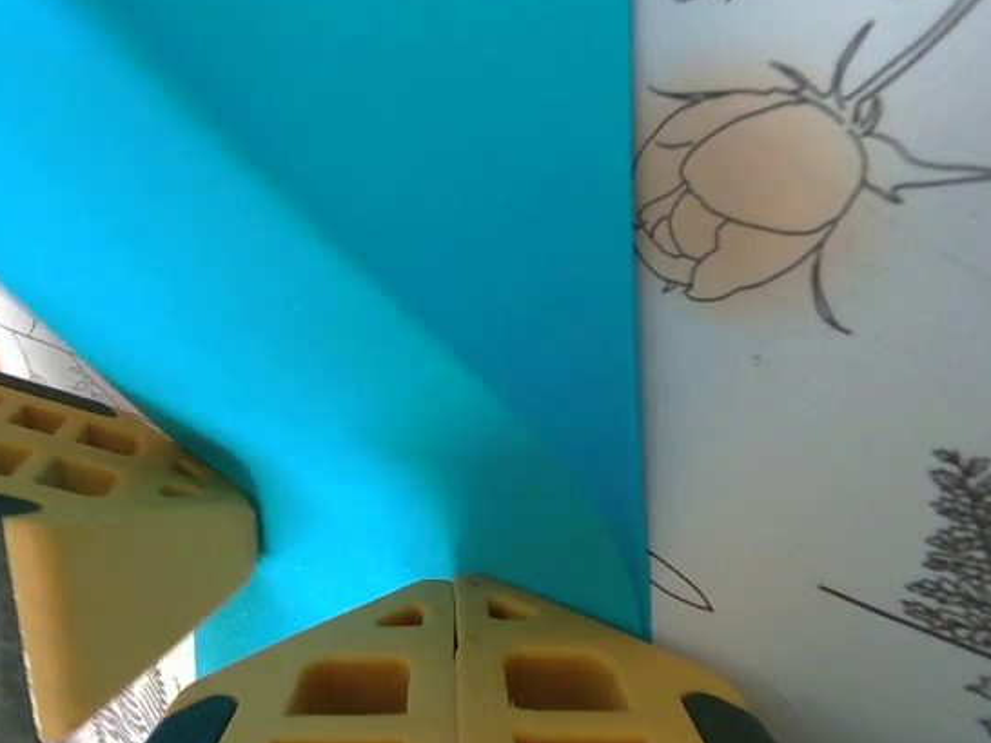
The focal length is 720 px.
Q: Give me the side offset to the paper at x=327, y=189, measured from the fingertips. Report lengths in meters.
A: 0.016 meters to the left.
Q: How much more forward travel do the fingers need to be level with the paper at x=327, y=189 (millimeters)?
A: 19 millimeters.
